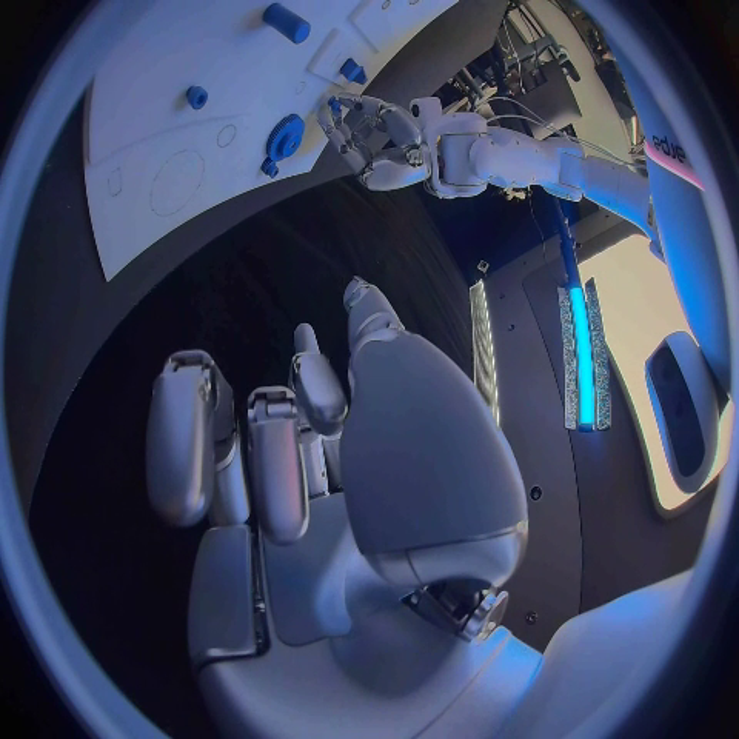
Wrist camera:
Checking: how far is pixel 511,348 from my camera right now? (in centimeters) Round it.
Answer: Approx. 191 centimeters
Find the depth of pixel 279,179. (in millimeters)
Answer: Approx. 295 millimeters
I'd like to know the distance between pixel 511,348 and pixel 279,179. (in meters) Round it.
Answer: Approx. 2.39 meters
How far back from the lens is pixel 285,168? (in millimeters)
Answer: Approx. 282 millimeters
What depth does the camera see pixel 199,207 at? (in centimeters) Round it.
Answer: Approx. 18 centimeters
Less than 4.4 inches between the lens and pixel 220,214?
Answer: No
